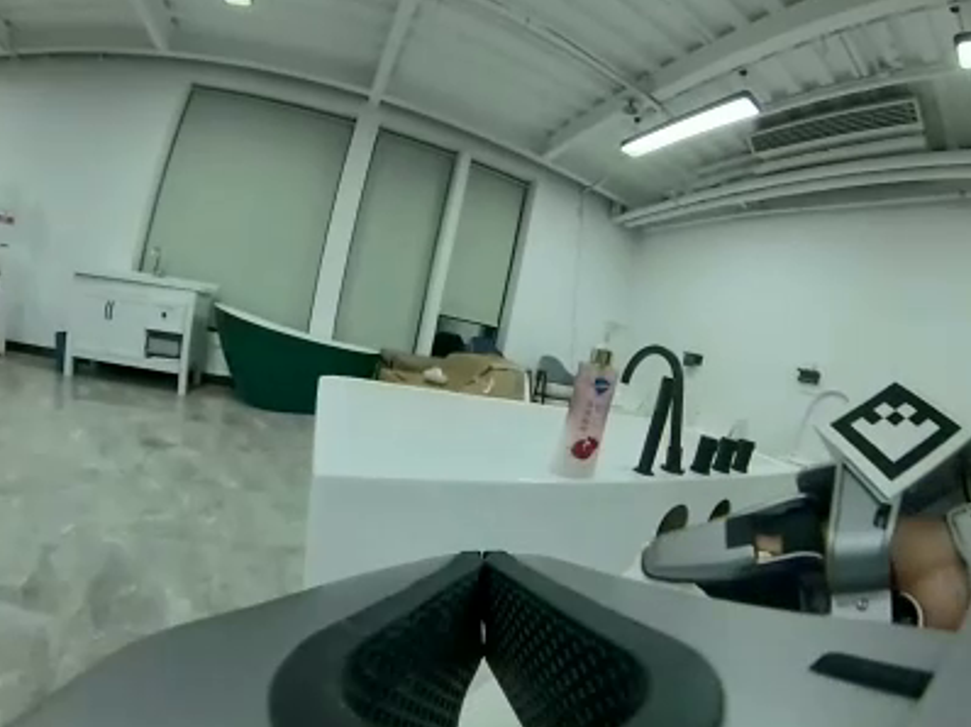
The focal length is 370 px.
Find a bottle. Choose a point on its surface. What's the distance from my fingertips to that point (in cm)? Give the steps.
Where the fingertips would meet: at (501, 541), depth ≈ 11.0 cm
Bottle: at (594, 381), depth ≈ 55.5 cm
Forward = object depth − fingertip depth = 55.5 − 11.0 = 44.5 cm
Right of the fingertips ≈ 17.5 cm
Down from the fingertips ≈ -3.8 cm
Distance = √(forward² + right² + down²) = √(44.5² + 17.5² + (-3.8)²) = 48.0 cm
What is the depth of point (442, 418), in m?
0.85
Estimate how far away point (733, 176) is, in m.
2.67
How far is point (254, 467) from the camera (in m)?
1.56
